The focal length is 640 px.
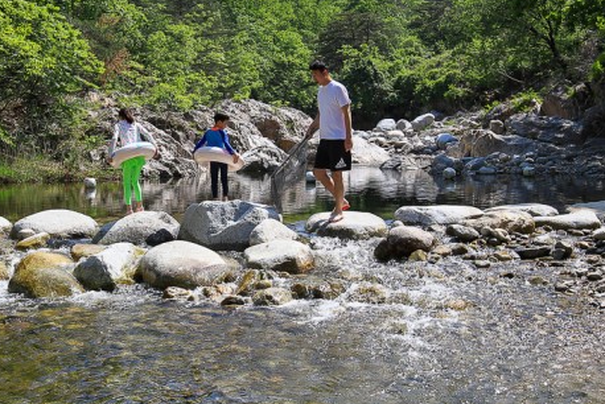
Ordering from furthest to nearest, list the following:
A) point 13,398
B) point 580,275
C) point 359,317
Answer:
point 580,275 → point 359,317 → point 13,398

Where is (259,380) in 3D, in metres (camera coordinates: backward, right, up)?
(-4.76, -0.33, -1.26)

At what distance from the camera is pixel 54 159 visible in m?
21.8

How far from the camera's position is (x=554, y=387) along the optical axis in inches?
185

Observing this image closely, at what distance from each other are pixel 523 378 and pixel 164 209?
36.4ft

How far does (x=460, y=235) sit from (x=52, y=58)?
49.7ft

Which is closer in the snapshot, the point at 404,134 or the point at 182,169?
the point at 182,169

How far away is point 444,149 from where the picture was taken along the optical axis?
3287cm

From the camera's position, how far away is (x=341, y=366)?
509cm

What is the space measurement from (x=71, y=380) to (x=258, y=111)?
34991 millimetres

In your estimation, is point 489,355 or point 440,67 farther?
point 440,67

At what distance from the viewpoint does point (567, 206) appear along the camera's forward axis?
13403 millimetres

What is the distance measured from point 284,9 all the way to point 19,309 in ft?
239

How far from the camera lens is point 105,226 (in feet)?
34.3

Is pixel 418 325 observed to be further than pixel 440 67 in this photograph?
No

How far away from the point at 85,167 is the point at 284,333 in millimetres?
18448

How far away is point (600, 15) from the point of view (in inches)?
979

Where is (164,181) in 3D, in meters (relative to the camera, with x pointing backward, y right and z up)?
(-24.05, -5.27, 0.81)

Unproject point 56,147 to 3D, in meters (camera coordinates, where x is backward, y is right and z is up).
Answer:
(-22.06, -8.79, 1.95)

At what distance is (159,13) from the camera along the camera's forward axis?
35.2m

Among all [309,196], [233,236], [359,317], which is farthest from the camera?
[309,196]

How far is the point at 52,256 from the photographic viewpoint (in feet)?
25.3

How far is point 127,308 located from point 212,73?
3420cm
